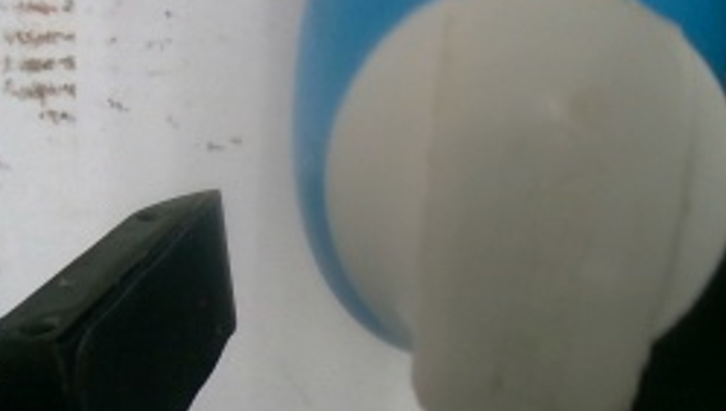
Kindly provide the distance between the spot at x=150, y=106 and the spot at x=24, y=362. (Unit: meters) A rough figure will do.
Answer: 0.24
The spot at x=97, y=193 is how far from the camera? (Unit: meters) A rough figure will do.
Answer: 0.30
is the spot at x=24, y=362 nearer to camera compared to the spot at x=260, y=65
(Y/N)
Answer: Y
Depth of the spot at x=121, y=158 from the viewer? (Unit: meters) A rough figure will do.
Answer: 0.29
